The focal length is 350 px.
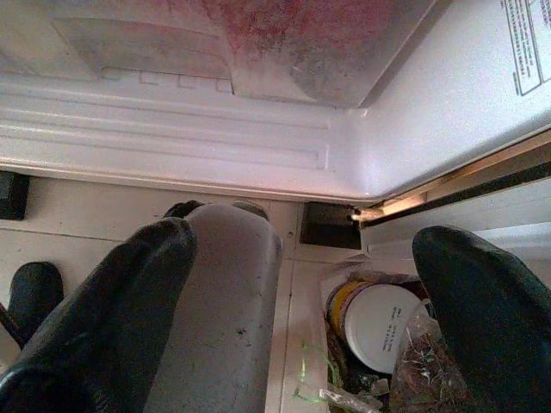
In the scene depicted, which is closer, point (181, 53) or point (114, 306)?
point (114, 306)

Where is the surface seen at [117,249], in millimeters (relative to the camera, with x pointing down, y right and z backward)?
(10, -35, -75)

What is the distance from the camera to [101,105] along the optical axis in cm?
44.5

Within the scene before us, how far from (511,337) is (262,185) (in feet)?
1.31

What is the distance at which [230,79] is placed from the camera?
0.43m

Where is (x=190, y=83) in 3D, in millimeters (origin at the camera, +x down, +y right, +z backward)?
(-153, -111, -444)

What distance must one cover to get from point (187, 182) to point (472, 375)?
0.42 m

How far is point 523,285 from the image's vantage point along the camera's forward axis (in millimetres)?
66

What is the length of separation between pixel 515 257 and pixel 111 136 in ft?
1.52

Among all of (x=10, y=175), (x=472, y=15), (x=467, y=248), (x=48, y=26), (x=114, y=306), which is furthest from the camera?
(x=10, y=175)

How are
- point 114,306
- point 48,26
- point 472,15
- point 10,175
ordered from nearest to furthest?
point 114,306 → point 472,15 → point 48,26 → point 10,175

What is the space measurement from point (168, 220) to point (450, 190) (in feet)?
0.88

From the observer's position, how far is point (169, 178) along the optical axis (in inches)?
17.74

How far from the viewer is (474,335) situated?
0.249ft

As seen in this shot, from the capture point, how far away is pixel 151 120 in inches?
17.63

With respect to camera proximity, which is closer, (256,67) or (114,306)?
(114,306)

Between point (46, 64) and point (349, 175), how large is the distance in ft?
1.32

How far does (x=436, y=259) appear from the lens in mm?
92

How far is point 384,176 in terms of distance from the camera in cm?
41.3

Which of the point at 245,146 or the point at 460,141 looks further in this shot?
the point at 245,146

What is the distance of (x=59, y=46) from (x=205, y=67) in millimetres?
162

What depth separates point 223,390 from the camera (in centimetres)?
9.4

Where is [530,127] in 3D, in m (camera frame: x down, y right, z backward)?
(-0.042, 0.143, -0.196)
